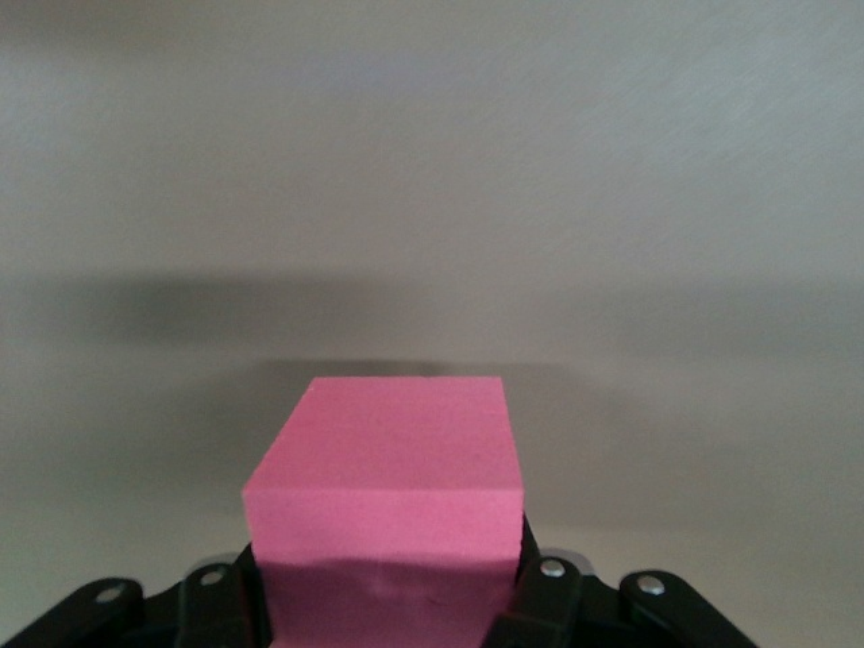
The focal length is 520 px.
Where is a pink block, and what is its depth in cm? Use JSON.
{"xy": [382, 500], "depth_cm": 10.9}
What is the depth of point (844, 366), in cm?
21.6
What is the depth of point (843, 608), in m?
0.237
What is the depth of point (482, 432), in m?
0.133
